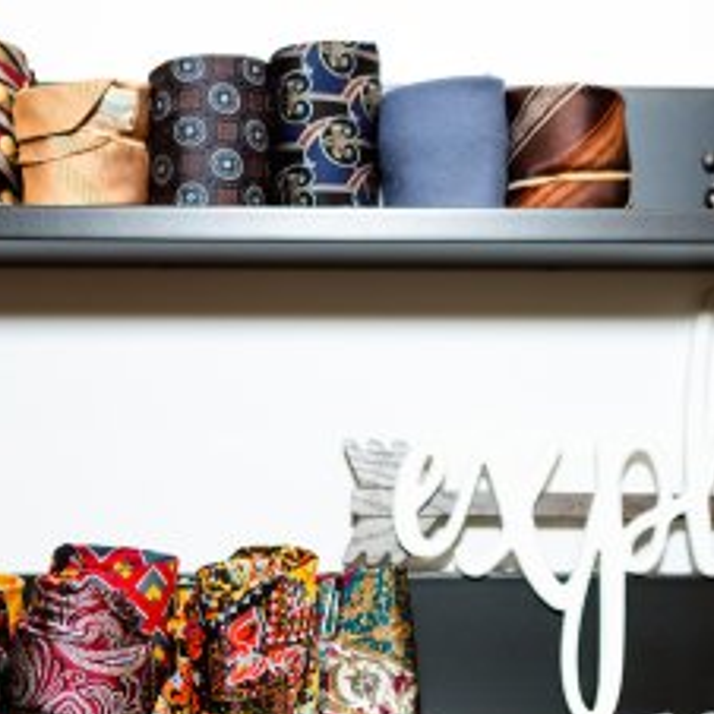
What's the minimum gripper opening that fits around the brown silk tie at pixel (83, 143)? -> 0.07 m
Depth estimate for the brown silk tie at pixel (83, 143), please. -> 1.23 m
